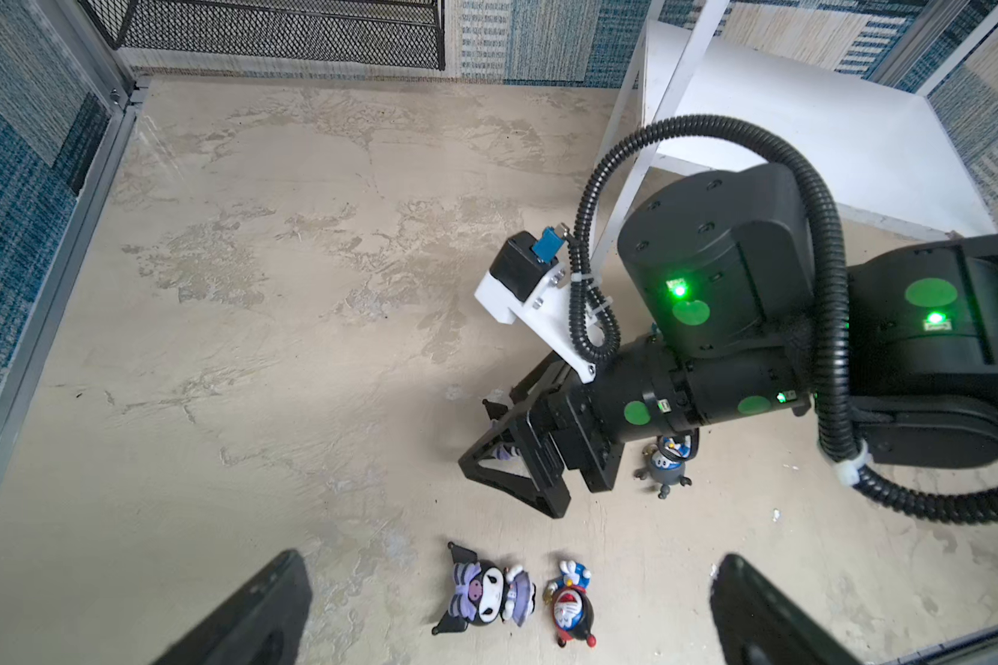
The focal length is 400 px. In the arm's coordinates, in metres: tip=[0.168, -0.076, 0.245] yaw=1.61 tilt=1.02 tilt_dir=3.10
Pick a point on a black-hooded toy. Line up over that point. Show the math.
Black-hooded toy: pixel (491, 591)
Going straight down, the gripper lands at: (472, 601)
Offset right in the image: about 0.012 m
Offset up in the image: about 0.006 m
Image right, in the arm's axes = (cos(yaw), sin(yaw)) = (cos(1.61), sin(1.61)) = (-0.039, 0.999)
Image up, in the arm's axes = (-sin(yaw), cos(yaw)) = (-0.999, -0.039)
Move = offset right * image right + offset up * image up = 0.012 * (-0.039, 0.999) + 0.006 * (-0.999, -0.039) = (-0.006, 0.012) m
Goal = tip + move = (0.168, -0.076) + (-0.006, 0.012) = (0.162, -0.064) m
Length of the move = sqrt((-0.006)^2 + 0.012^2) = 0.013 m
Lined up before moving (within 0.02 m)? 0.013 < 0.02, so yes
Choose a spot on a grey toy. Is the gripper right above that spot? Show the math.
Grey toy: pixel (675, 448)
Going straight down, the gripper lands at: (472, 601)
Offset right in the image: about 0.169 m
Offset up in the image: about 0.105 m
Image right, in the arm's axes = (cos(yaw), sin(yaw)) = (cos(1.61), sin(1.61)) = (-0.039, 0.999)
Image up, in the arm's axes = (-sin(yaw), cos(yaw)) = (-0.999, -0.039)
Move = offset right * image right + offset up * image up = 0.169 * (-0.039, 0.999) + 0.105 * (-0.999, -0.039) = (-0.111, 0.165) m
Goal = tip + move = (0.168, -0.076) + (-0.111, 0.165) = (0.057, 0.089) m
Length of the move = sqrt((-0.111)^2 + 0.165^2) = 0.199 m
Lined up (within 0.02 m)? 0.199 >= 0.02, so no
